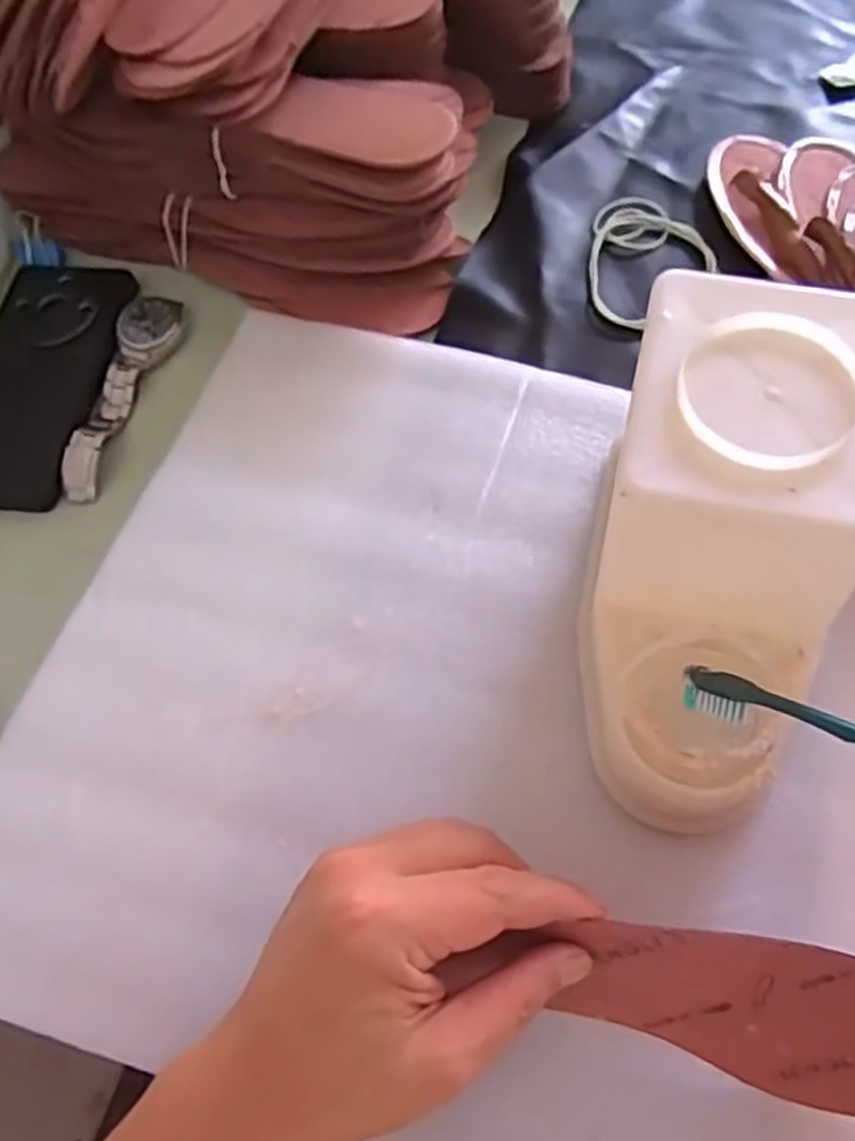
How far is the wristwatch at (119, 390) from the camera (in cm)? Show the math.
Opposite edges: (167, 298), (65, 503)
Actual size ≈ 13.0 cm
Size in pixels = √((167 - 65)² + (503 - 298)²) = 229 px
Focal length ≈ 820 px
Distance = focal length · actual size / size in pixels = 820 · 13.0 / 229 = 46.6 cm
